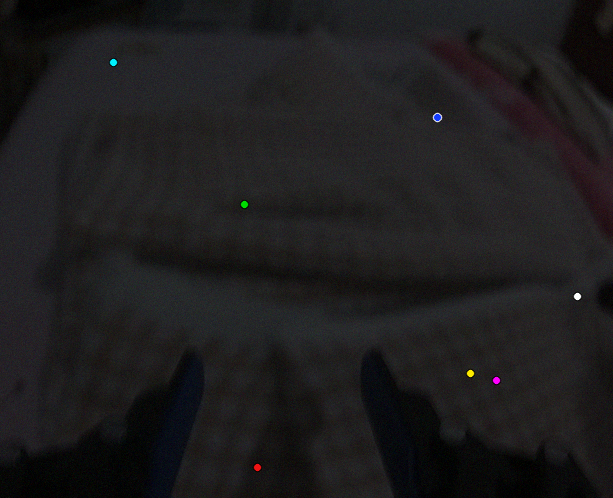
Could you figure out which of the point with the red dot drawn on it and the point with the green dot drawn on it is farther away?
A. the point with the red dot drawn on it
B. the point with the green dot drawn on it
B
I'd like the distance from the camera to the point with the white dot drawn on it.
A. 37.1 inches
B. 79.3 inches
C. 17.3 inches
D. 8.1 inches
D
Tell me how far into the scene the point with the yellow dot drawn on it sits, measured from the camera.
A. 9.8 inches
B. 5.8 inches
B
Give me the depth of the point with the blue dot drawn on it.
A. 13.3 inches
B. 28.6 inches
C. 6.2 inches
A
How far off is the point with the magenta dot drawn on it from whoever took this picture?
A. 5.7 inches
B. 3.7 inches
A
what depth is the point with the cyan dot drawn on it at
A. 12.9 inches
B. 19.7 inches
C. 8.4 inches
A
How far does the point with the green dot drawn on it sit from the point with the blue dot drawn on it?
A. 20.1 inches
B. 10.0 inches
B
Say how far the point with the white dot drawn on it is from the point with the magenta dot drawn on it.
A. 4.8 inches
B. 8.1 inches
A
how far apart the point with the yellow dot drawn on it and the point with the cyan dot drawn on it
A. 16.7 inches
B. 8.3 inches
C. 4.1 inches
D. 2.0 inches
A
